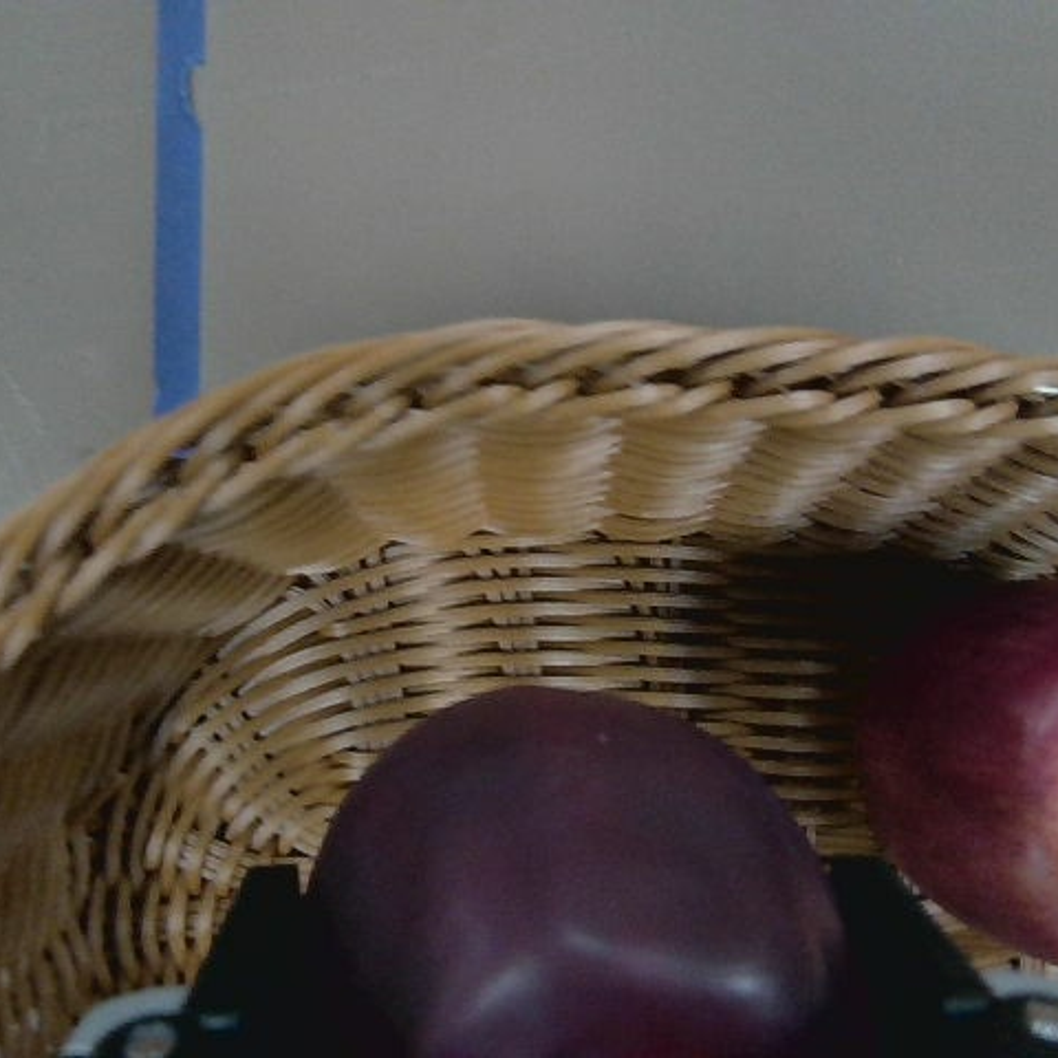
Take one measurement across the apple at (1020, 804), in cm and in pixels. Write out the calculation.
Actual span ~ 6.9 cm
Edge pixels: (1020, 583), (1020, 948)
Span in pixels = 948 - 583 = 365 px
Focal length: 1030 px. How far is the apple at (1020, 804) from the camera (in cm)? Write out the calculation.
Distance from the camera = focal length * actual span / span in pixels = 1030 * 6.9 / 365 = 19.5 cm
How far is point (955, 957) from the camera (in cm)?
11.8
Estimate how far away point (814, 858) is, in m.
0.15
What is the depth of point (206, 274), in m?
0.22
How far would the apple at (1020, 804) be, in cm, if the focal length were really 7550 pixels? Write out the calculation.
Distance from the camera = focal length * actual span / span in pixels = 7550 * 6.9 / 365 = 142.7 cm
